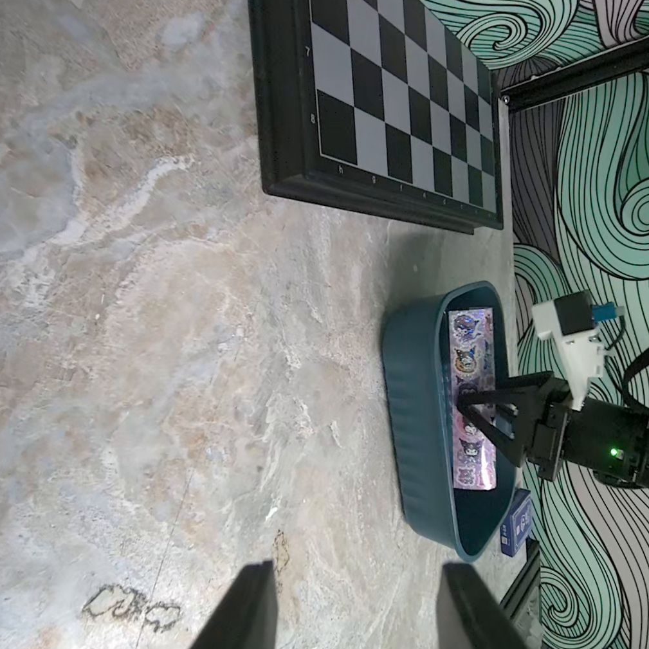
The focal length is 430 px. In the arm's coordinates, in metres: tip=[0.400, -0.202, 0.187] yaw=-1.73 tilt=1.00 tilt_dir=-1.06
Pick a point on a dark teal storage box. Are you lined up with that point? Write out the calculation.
Dark teal storage box: at (419, 364)
Going straight down, the gripper lands at: (69, 470)
Error right in the image: about 0.249 m
Error up in the image: about 0.050 m
Image right, in the arm's axes = (cos(yaw), sin(yaw)) = (cos(-1.73), sin(-1.73)) = (-0.159, -0.987)
Image up, in the arm's axes = (-sin(yaw), cos(yaw)) = (0.987, -0.159)
Move = error right * image right + error up * image up = 0.249 * (-0.159, -0.987) + 0.050 * (0.987, -0.159) = (0.010, -0.254) m
Target = tip + move = (0.400, -0.202) + (0.010, -0.254) = (0.410, -0.456) m
Length of the move = sqrt(0.010^2 + (-0.254)^2) = 0.254 m
Lined up (within 0.02 m)? 0.254 >= 0.02, so no
